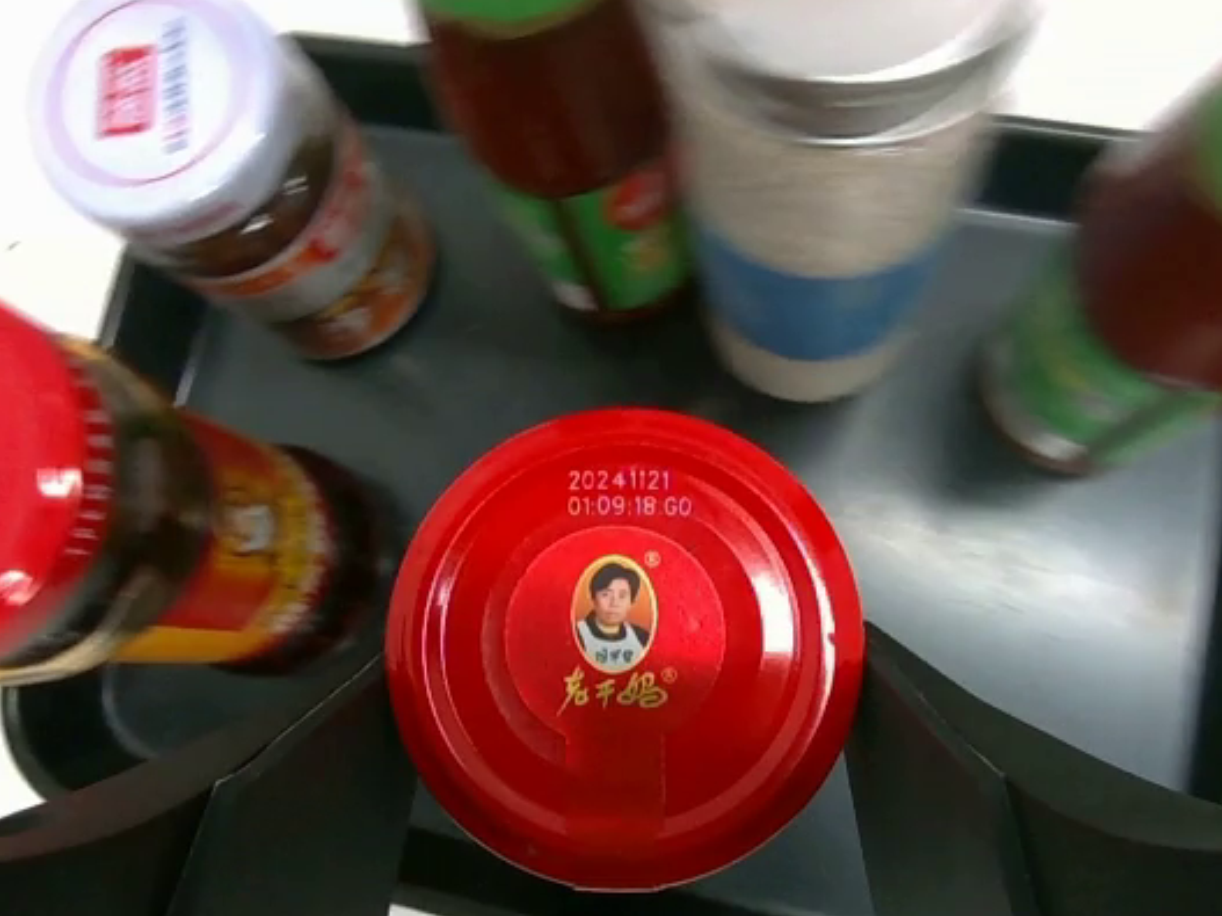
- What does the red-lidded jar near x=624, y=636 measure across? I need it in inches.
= 2.4
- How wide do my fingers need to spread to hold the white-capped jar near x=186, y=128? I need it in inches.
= 2.3
